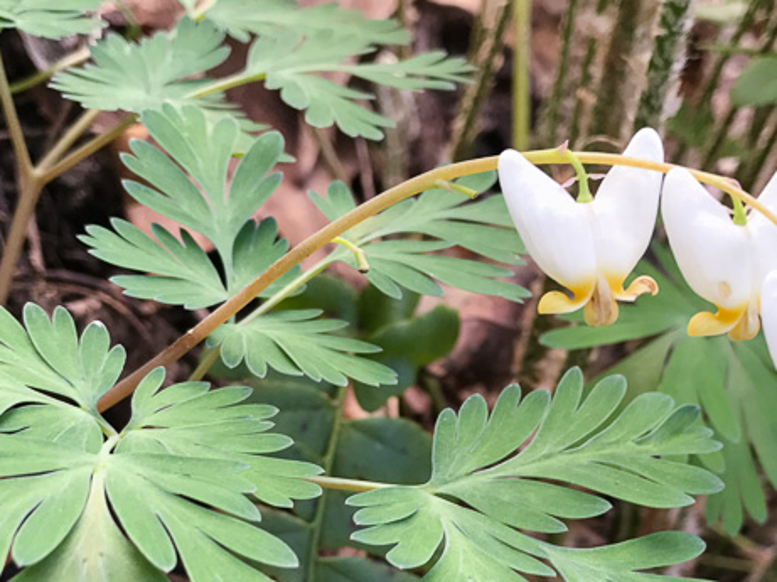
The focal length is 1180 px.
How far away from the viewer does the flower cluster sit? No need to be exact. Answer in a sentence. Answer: The flower cluster is at a depth of 14 centimeters.
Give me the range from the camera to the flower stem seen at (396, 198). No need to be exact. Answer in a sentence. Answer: Looking through the camera, the flower stem seen at (396, 198) is about 15 centimeters away.
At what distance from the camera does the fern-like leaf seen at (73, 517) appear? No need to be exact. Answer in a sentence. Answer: The camera is separated from the fern-like leaf seen at (73, 517) by 13 centimeters.
